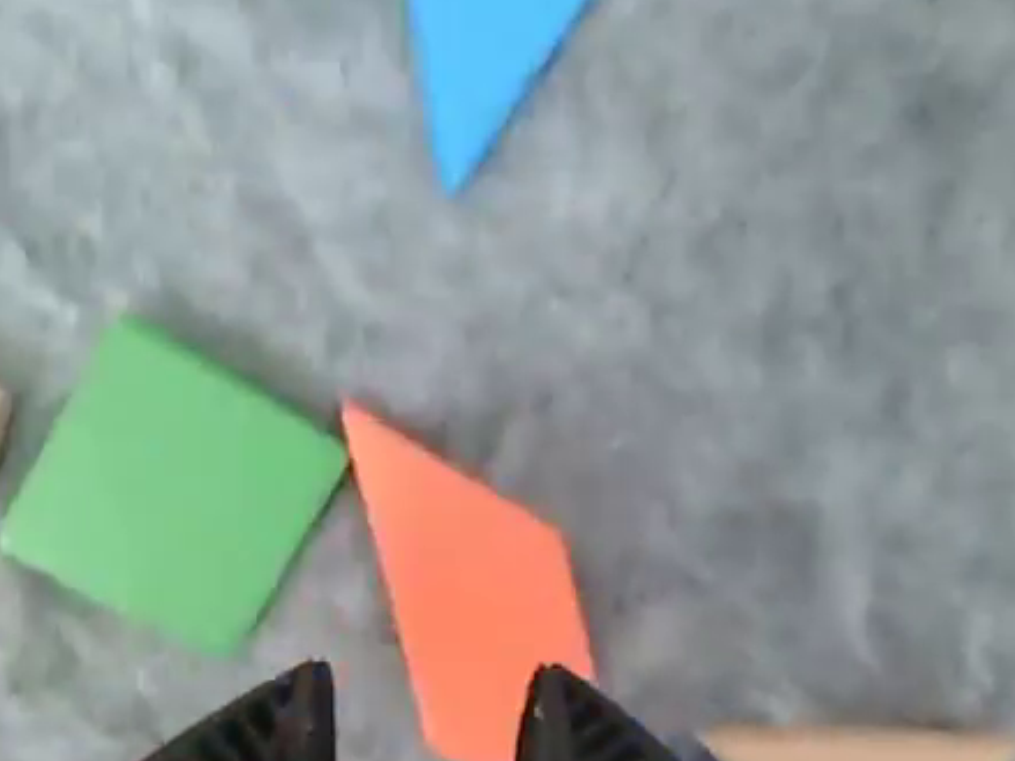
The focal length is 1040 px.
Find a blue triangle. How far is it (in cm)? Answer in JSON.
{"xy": [484, 52], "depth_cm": 13.6}
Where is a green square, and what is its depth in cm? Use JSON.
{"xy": [174, 482], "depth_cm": 14.0}
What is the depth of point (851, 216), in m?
0.15
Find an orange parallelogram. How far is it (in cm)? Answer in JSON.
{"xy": [468, 584], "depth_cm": 14.8}
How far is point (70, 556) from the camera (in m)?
0.14
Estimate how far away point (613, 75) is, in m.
0.14
